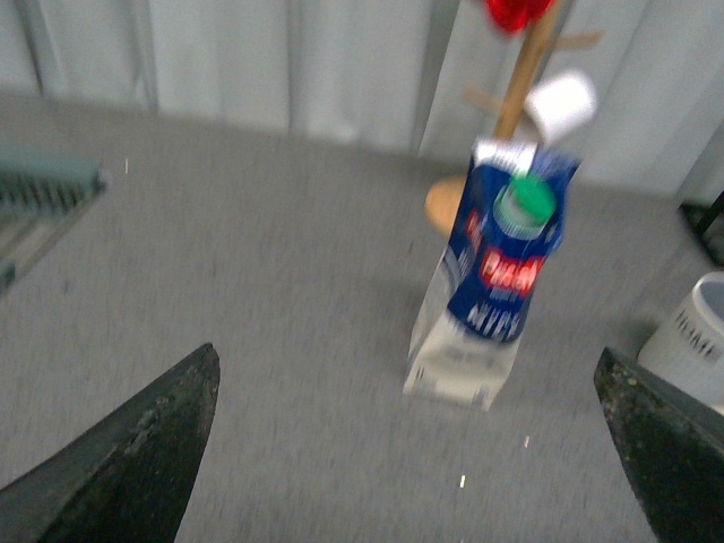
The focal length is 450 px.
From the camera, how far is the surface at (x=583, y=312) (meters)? 0.471 m.
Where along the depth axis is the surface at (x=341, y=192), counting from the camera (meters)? 0.579 m.
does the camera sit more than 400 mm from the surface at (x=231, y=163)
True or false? True.
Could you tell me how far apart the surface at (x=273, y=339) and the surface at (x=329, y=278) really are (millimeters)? 94 mm.
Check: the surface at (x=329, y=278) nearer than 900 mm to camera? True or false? True.
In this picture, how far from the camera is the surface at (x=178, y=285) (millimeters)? 437 mm.
